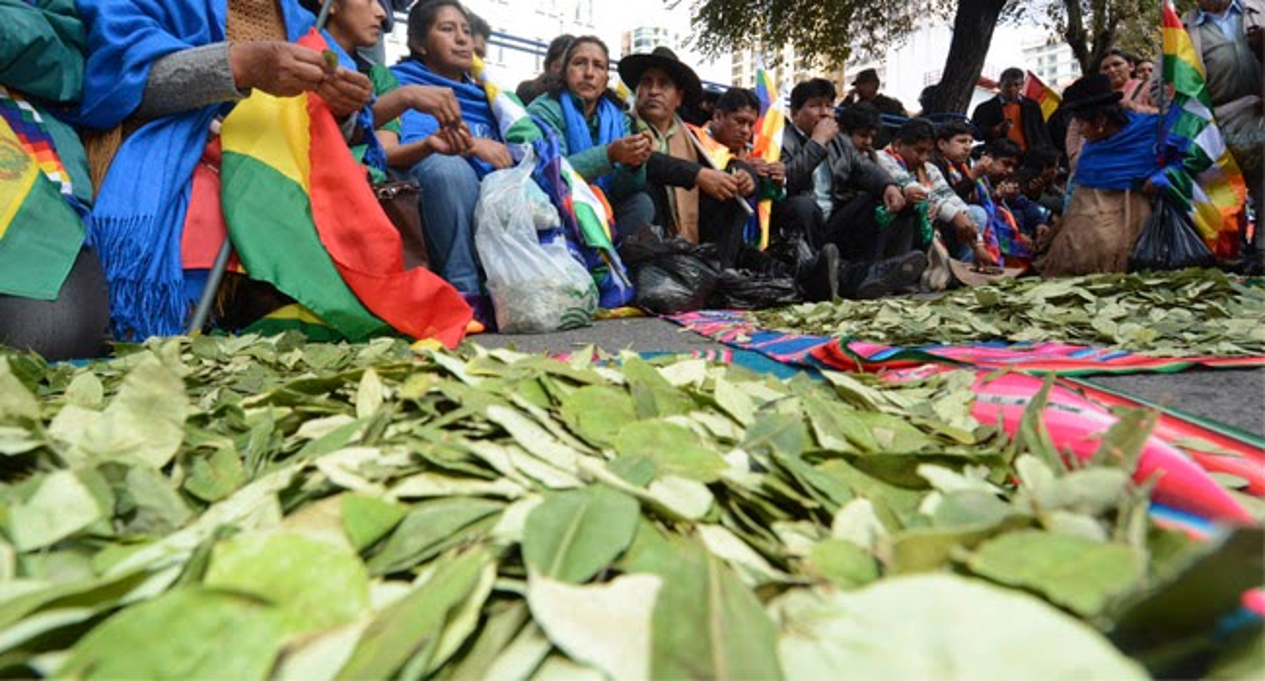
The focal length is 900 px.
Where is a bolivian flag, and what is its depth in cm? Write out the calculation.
Position in the image: (322, 224)
Endpoints: (232, 111), (450, 345)
Apparent span = sqrt((450 - 232)**2 + (345 - 111)**2) = 320 px
True span ~ 73.9 cm
Distance from the camera = focal length * true span / apparent span = 900 * 73.9 / 320 = 207.8 cm
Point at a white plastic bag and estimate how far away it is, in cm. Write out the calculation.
Position in the image: (528, 261)
Endpoints: (495, 172), (557, 329)
Apparent span = sqrt((557 - 495)**2 + (329 - 172)**2) = 169 px
True span ~ 45.8 cm
Distance from the camera = focal length * true span / apparent span = 900 * 45.8 / 169 = 243.9 cm
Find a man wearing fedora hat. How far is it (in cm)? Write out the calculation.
Position in the image: (682, 158)
Endpoints: (643, 55), (728, 265)
Apparent span = sqrt((728 - 643)**2 + (265 - 55)**2) = 227 px
True span ~ 80.0 cm
Distance from the camera = focal length * true span / apparent span = 900 * 80.0 / 227 = 317.2 cm
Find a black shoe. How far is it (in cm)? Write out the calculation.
Position in the image: (892, 275)
Endpoints: (857, 294), (925, 257)
Apparent span = sqrt((925 - 857)**2 + (294 - 257)**2) = 77 px
True span ~ 27.6 cm
Distance from the camera = focal length * true span / apparent span = 900 * 27.6 / 77 = 322.6 cm
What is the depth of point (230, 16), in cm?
214.0
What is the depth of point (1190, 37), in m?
3.432
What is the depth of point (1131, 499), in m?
0.890
